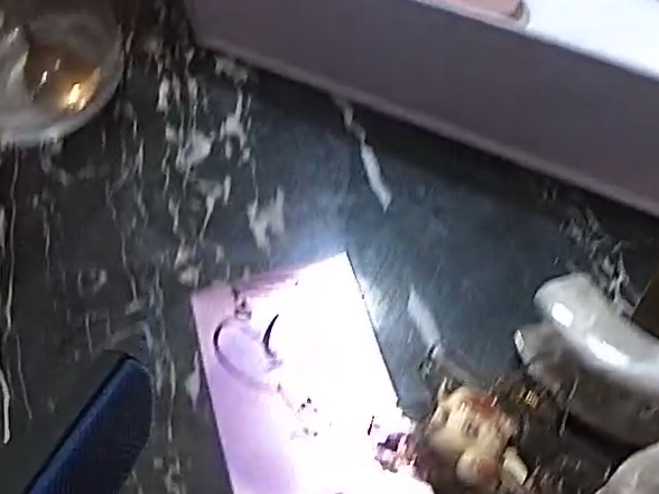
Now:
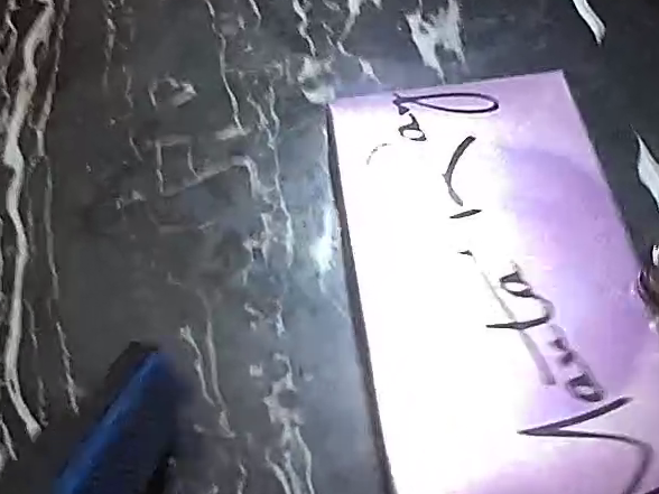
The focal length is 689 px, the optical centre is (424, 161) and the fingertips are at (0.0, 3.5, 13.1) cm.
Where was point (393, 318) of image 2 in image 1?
[235, 433]
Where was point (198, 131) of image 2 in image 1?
[112, 307]
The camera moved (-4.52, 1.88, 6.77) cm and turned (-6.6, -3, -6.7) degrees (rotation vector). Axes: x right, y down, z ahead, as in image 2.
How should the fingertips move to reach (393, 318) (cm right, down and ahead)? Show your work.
In image 1: (235, 433)
Lens distortion: too large to triangulate
Estimated depth ≈ 10.9 cm
Right of the camera = (x - centre x) × depth / focal length = (393 - 424) × 10.9 / 689 = -0.5 cm
Down from the camera = (y - centre y) × depth / focal length = (318 - 161) × 10.9 / 689 = 2.5 cm
Offset = (right, down, depth) - fingertips = (-0.5, 2.5, 10.9) - (0.0, 3.5, 13.1) = (-0.5, -1.0, -2.2) cm
Would the fingertips close on that exact spot? maybe
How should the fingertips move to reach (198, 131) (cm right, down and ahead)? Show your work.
In image 1: (112, 307)
Lens distortion: too large to triangulate
Estimated depth ≈ 14.8 cm
Right of the camera ≈ -5.0 cm
Down from the camera ≈ -0.7 cm
Offset = (right, down, depth) - fingertips = (-5.0, -0.7, 14.8) - (0.0, 3.5, 13.1) = (-5.0, -4.2, 1.7) cm
Would the fingertips close on that exact spot? no
